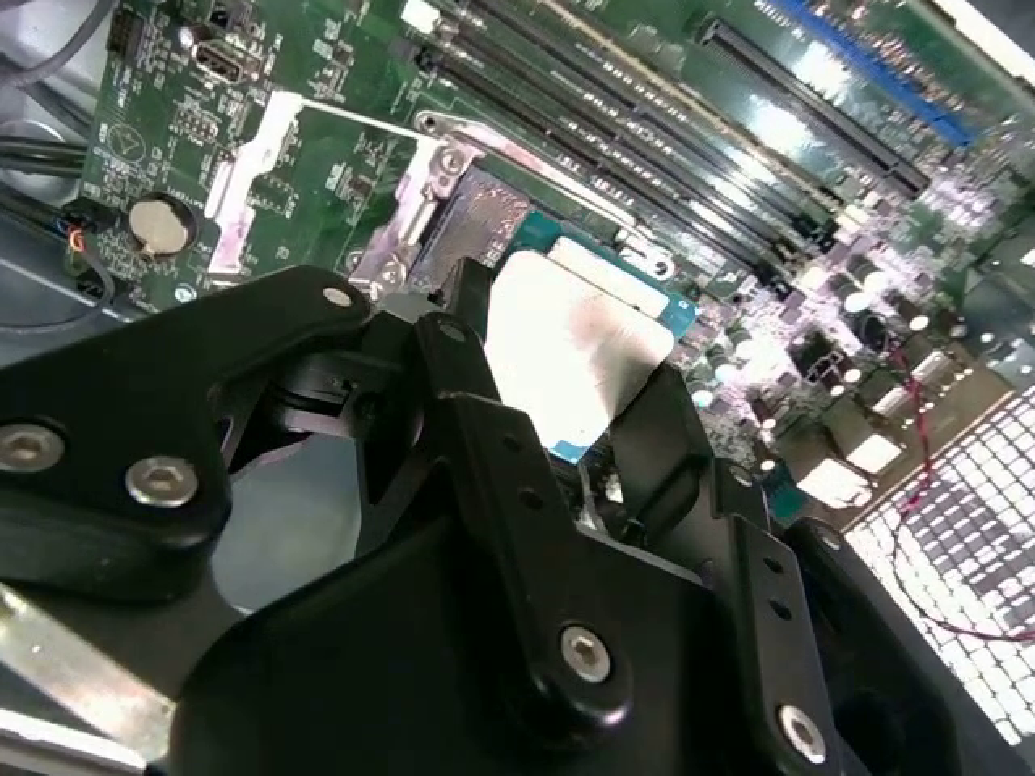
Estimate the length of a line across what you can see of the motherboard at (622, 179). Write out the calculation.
Real size ~ 29.6 cm
Endpoints: (111, 33), (962, 277)
Apparent size = sqrt((962 - 111)**2 + (277 - 33)**2) = 885 px
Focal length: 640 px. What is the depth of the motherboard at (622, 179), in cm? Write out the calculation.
Distance = focal length * real size / apparent size = 640 * 29.6 / 885 = 21.4 cm
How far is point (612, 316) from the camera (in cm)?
14.1
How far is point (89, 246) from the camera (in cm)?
23.2
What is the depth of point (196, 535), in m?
0.060
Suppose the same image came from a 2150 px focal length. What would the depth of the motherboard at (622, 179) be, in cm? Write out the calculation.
Distance = focal length * real size / apparent size = 2150 * 29.6 / 885 = 71.9 cm
